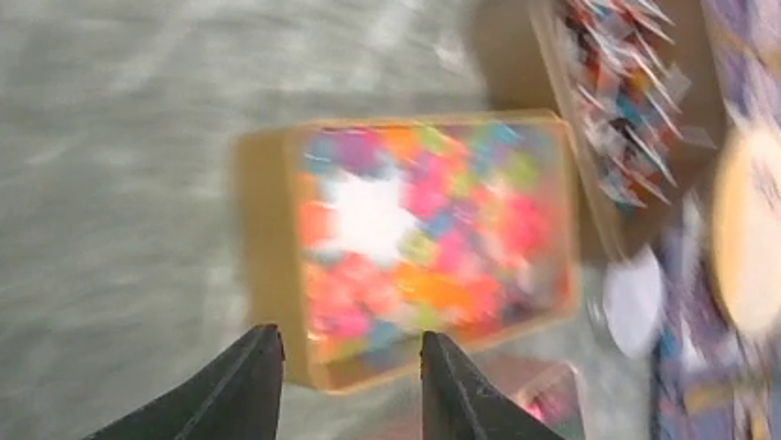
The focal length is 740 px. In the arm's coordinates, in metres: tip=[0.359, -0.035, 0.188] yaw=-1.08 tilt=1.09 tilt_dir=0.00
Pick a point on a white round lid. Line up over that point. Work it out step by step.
White round lid: pixel (631, 296)
Where the gripper would land: (57, 308)
Gap right in the image ≈ 0.410 m
Gap up in the image ≈ 0.000 m
Image right, in the arm's axes = (cos(yaw), sin(yaw)) = (cos(-1.08), sin(-1.08)) = (0.471, -0.882)
Image up, in the arm's axes = (-sin(yaw), cos(yaw)) = (0.882, 0.471)
Move = gap right × image right + gap up × image up = 0.410 × (0.471, -0.882) + 0.000 × (0.882, 0.471) = (0.193, -0.362) m
New position = tip + move = (0.359, -0.035) + (0.193, -0.362) = (0.552, -0.397) m
Length of the move = √(0.193² + (-0.362)²) = 0.410 m
Lined up already (within 0.02 m)? 0.410 ≥ 0.02, so no
